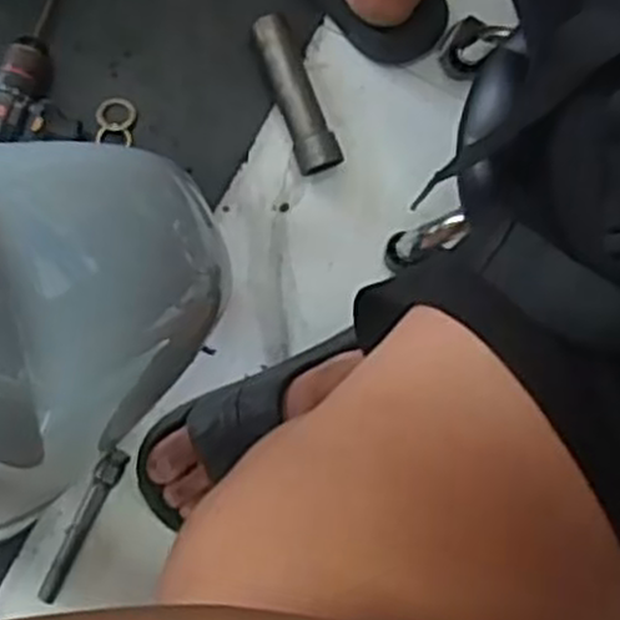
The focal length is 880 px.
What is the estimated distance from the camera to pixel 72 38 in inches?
31.47

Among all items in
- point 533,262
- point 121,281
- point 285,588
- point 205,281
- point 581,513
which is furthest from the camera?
point 205,281

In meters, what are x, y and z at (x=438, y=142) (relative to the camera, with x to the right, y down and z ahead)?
(0.121, -0.160, 0.841)

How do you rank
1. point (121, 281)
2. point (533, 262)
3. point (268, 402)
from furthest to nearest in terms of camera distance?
point (268, 402) > point (121, 281) > point (533, 262)

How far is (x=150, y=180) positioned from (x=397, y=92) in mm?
330

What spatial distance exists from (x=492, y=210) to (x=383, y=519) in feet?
0.887

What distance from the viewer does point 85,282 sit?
524 mm

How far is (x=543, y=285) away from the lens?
1.377 ft

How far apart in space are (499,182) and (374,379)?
0.668 feet

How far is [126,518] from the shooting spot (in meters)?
0.761

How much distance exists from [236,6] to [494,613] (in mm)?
643

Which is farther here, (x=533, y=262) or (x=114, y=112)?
(x=114, y=112)

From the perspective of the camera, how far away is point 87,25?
0.803 meters

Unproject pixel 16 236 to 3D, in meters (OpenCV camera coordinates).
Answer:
(-0.166, -0.042, 0.487)

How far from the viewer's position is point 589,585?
1.134ft

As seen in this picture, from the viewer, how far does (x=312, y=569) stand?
1.072ft

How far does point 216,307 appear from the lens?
2.179ft

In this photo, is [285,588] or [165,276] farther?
[165,276]

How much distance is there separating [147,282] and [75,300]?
6.5cm

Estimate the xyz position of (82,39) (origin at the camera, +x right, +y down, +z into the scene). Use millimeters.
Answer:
(-216, -258, 801)

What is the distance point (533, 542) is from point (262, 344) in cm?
46.3

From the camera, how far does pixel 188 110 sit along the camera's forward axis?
2.660ft
